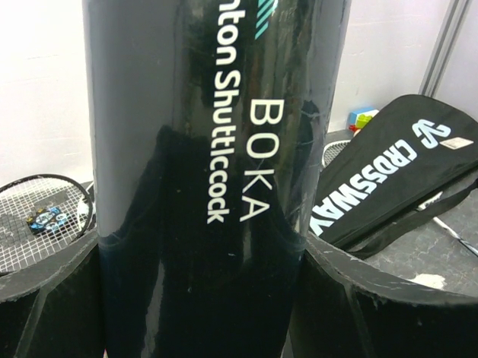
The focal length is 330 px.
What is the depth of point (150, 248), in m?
0.081
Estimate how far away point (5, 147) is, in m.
0.600
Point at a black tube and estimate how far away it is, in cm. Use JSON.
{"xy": [211, 72], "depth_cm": 6.5}
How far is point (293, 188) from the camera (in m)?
0.081
